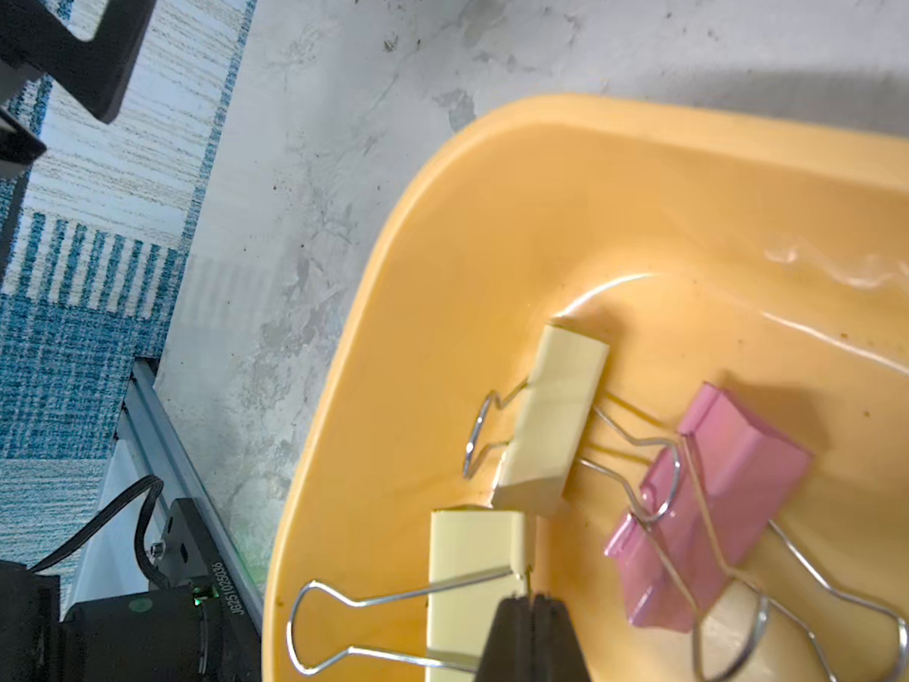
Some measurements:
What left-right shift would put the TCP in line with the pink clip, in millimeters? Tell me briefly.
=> 48 millimetres to the right, approximately.
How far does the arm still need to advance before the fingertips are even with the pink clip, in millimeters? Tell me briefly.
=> 26 millimetres along the approach axis.
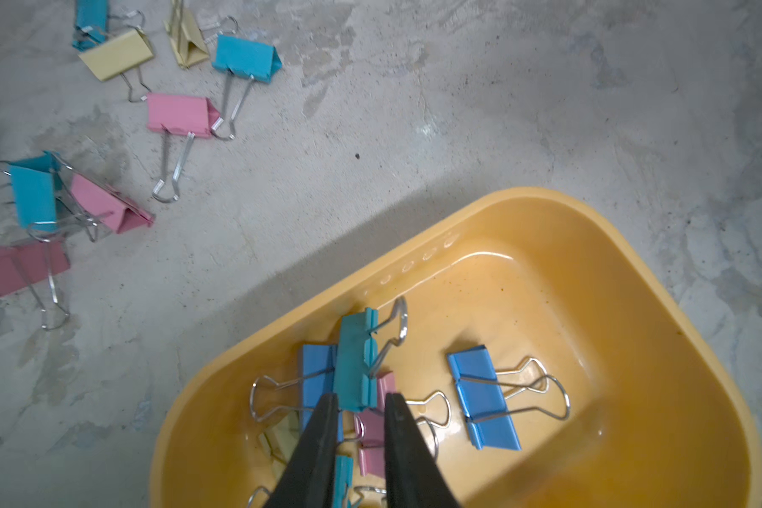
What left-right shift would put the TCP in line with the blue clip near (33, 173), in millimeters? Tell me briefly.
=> 225 millimetres to the left, approximately.
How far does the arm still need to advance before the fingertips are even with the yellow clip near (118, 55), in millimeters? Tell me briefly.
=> 223 millimetres along the approach axis.
